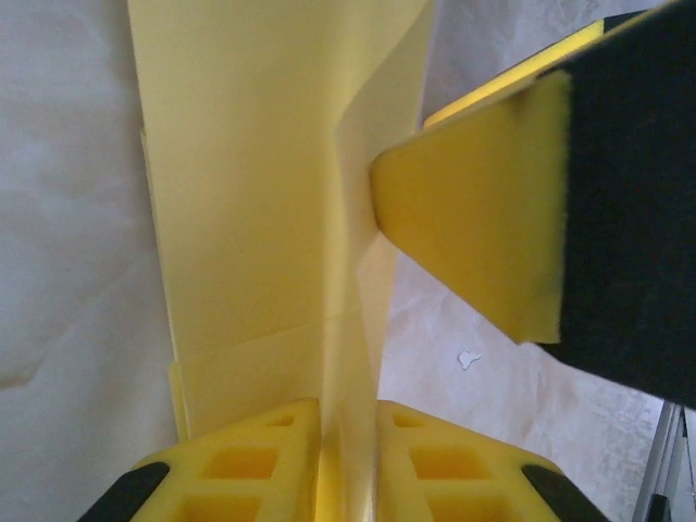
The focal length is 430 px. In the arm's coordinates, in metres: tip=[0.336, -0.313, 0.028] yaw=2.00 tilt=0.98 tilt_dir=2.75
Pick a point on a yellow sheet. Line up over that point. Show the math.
Yellow sheet: pixel (274, 100)
Where the gripper would land: (335, 419)
Error right in the image ≈ -0.014 m
Error up in the image ≈ 0.073 m
Image right, in the arm's axes = (cos(yaw), sin(yaw)) = (cos(2.00), sin(2.00)) = (-0.416, 0.909)
Image up, in the arm's axes = (-sin(yaw), cos(yaw)) = (-0.909, -0.416)
Move = error right · image right + error up · image up = -0.014 · (-0.416, 0.909) + 0.073 · (-0.909, -0.416) = (-0.061, -0.043) m
Goal = tip + move = (0.336, -0.313) + (-0.061, -0.043) = (0.275, -0.356) m
Distance to move = √((-0.061)² + (-0.043)²) = 0.075 m
Already lined up (within 0.02 m)? 0.075 ≥ 0.02, so no
